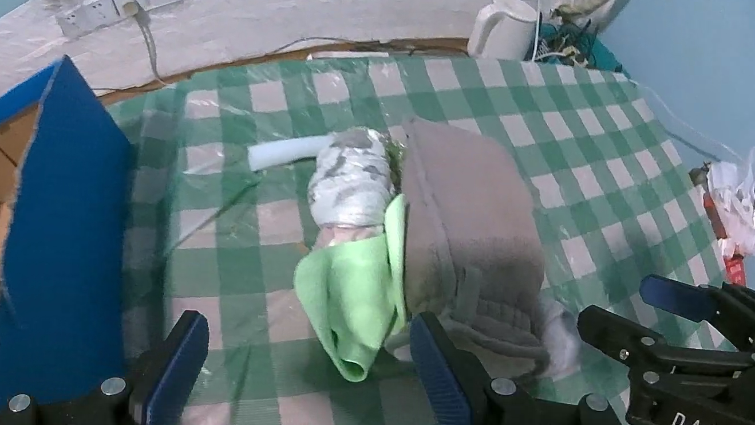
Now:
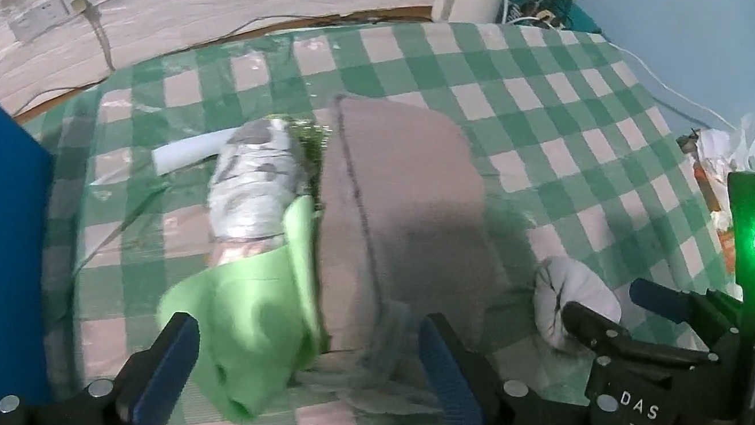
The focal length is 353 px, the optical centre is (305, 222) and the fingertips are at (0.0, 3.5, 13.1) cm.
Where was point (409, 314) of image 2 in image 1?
[477, 302]
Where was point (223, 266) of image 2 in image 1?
[335, 247]
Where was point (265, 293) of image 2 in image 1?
[369, 272]
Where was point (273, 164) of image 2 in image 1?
[376, 166]
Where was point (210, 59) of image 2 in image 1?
[294, 72]
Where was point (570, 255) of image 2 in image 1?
[595, 263]
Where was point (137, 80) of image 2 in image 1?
[222, 84]
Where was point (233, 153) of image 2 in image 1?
[340, 155]
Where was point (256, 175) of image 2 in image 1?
[362, 174]
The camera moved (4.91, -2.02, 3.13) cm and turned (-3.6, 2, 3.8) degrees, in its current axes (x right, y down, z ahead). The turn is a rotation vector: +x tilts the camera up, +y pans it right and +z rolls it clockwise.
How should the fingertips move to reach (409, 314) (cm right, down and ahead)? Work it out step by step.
Match in image 1: (477, 302)
Lens distortion: too large to triangulate
Estimated depth ≈ 15.6 cm
Right of the camera ≈ 4.8 cm
Down from the camera ≈ 4.3 cm
Offset = (right, down, depth) − fingertips = (4.8, 4.3, 15.6) − (0.0, 3.5, 13.1) = (4.8, 0.8, 2.5) cm
Is that point where the fingertips would close? no
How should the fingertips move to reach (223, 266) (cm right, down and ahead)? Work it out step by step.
Match in image 1: (335, 247)
Lens distortion: small
With the camera's turn undone = (335, 247) rotated by (3.6, -2, -3.8) degrees = (323, 223)
Shift in x = 323 − 223 = 100 px
Pixels from centre = 323 − 305 = 18 px
Depth = (focal length × move right − pixels from centre × move ahead) ÷ shift = (353 × 4.91 − 18 × 3.13) ÷ 100 = (1733.23 − 56.34) ÷ 100 = 1676.89 ÷ 100 = 16.8 cm
Right of the camera = (x − centre x) × depth ÷ focal length = (223 − 305) × 16.8 ÷ 353 = -3.9 cm
Down from the camera = (y − centre y) × depth ÷ focal length = (266 − 222) × 16.8 ÷ 353 = 2.1 cm
Offset = (right, down, depth) − fingertips = (-3.9, 2.1, 16.8) − (0.0, 3.5, 13.1) = (-3.9, -1.4, 3.7) cm
Is that point where the fingertips would close? no
